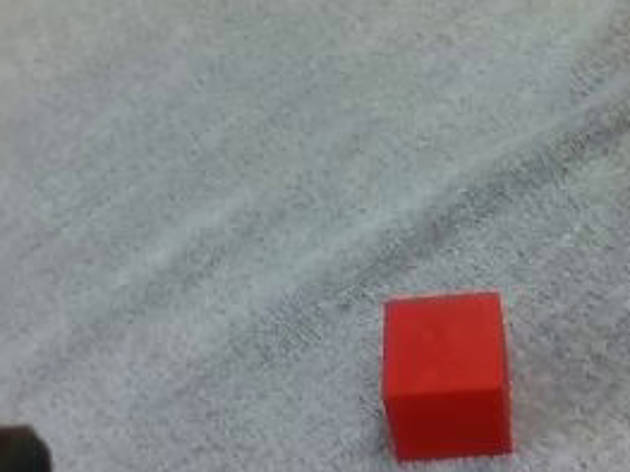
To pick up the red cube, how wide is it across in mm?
39 millimeters.
